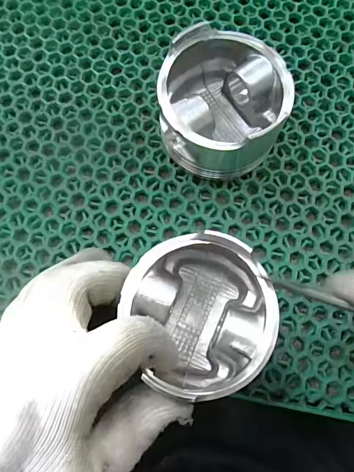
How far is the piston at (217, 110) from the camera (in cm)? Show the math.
Edge pixels: (205, 21), (205, 178)
Real size ≈ 10.1 cm
Size in the image = 178 − 21 = 157 px
Focal length ≈ 350 px
Depth = focal length × real size ÷ size in the image = 350 × 10.1 ÷ 157 = 22.5 cm
